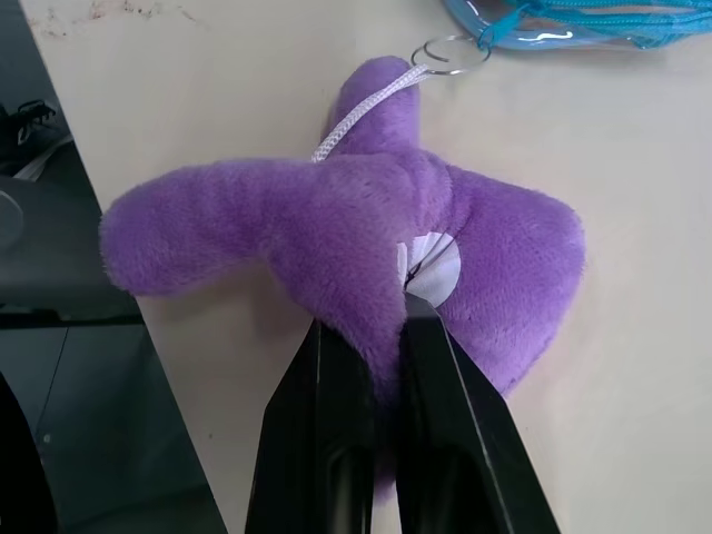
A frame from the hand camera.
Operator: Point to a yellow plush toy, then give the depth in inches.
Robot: no yellow plush toy in view
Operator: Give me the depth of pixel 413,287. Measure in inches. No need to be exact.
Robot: 4 in
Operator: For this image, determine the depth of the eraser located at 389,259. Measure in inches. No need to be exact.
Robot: no eraser visible
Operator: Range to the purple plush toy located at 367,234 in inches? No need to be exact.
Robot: 3 in
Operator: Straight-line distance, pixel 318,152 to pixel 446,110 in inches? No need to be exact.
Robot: 2 in
